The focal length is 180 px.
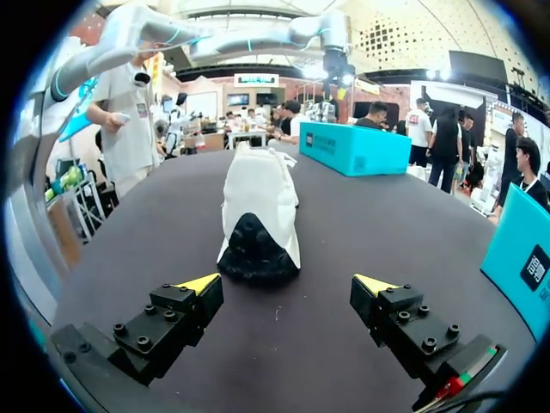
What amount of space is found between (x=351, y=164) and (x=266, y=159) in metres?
0.39

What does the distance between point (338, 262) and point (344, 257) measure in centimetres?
1.3

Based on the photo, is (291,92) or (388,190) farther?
(291,92)

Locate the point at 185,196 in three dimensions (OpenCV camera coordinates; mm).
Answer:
(-231, -34, 362)

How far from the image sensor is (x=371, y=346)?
10.9 centimetres

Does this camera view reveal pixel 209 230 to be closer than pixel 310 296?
No

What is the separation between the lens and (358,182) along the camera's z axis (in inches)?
17.54

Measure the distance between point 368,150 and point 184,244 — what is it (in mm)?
500

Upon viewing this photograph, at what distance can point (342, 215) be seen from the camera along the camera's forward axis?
298 millimetres

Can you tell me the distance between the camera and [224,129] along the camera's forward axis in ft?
8.07

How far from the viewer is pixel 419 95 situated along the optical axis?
3733 millimetres

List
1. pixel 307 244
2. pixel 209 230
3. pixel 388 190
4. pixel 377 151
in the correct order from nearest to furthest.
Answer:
pixel 307 244 → pixel 209 230 → pixel 388 190 → pixel 377 151

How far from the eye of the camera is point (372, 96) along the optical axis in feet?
16.38

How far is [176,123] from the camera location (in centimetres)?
219.5

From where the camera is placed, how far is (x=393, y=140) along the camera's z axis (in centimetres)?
47.8

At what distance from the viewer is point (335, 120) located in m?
4.63

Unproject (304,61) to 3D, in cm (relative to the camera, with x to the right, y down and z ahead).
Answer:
(65.4, -569.6, 510.5)

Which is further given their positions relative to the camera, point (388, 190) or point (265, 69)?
point (265, 69)

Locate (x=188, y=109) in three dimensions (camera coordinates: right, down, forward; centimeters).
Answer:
(-344.4, -355.2, 489.2)

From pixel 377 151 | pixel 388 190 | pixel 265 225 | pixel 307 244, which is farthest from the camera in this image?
pixel 377 151

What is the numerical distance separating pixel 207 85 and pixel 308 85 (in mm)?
3749

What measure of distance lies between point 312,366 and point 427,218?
1.122 feet

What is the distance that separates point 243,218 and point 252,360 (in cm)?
11.5
